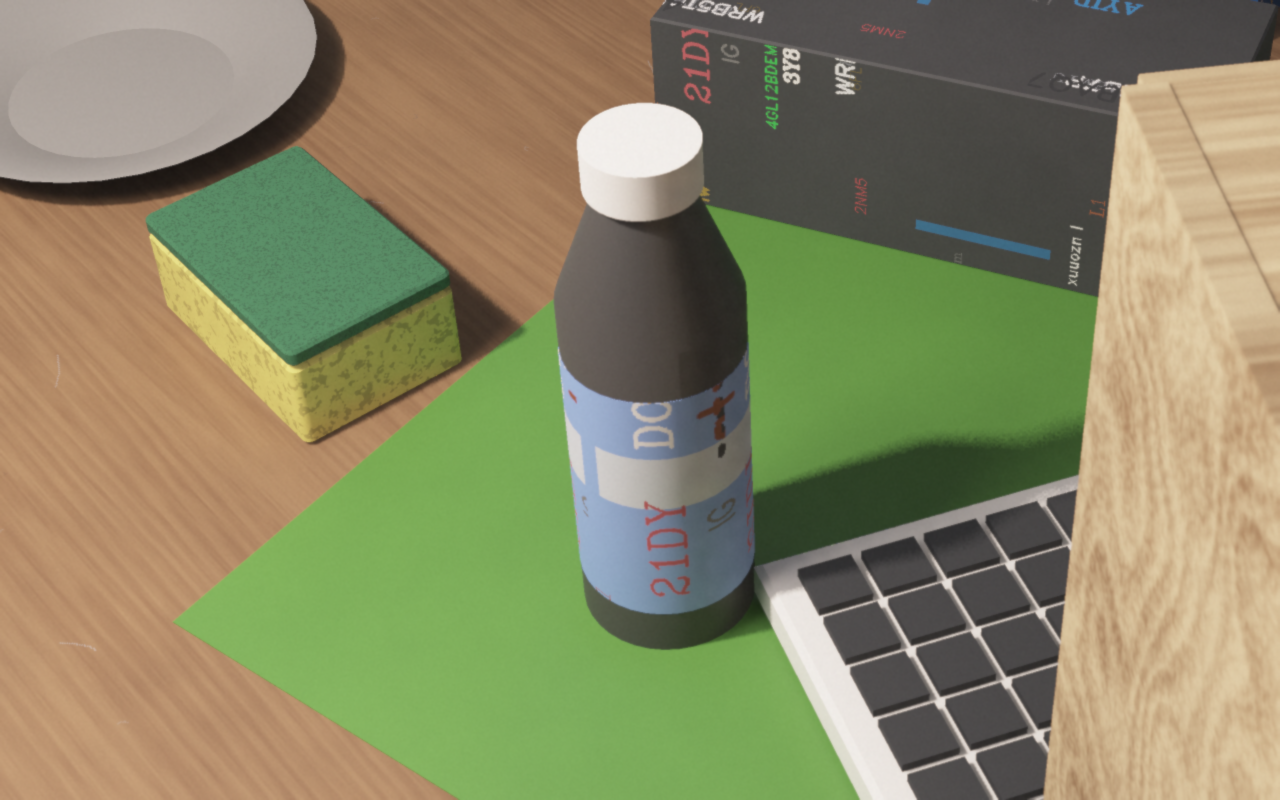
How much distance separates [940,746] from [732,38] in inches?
10.12

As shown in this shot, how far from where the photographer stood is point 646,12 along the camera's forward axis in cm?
86.0

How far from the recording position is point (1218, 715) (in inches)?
13.58

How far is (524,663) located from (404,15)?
341mm

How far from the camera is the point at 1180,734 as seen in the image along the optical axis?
36.9 cm

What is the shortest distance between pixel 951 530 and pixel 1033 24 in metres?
0.182

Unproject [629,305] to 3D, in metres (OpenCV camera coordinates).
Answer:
(-0.003, -0.023, 0.541)

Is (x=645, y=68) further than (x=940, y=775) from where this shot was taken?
Yes

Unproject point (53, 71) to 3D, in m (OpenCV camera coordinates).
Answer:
(-0.224, -0.125, 0.845)

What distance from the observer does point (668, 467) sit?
0.571 meters

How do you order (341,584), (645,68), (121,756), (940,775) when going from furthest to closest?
(645,68) → (341,584) → (121,756) → (940,775)

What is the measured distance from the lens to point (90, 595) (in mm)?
647

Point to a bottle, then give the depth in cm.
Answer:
[656,387], 55.2 cm

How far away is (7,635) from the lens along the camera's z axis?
2.091ft

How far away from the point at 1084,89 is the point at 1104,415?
305mm

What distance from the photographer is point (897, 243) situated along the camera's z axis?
0.741 metres

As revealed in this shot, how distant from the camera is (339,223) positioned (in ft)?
2.324

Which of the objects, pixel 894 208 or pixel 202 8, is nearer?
pixel 894 208
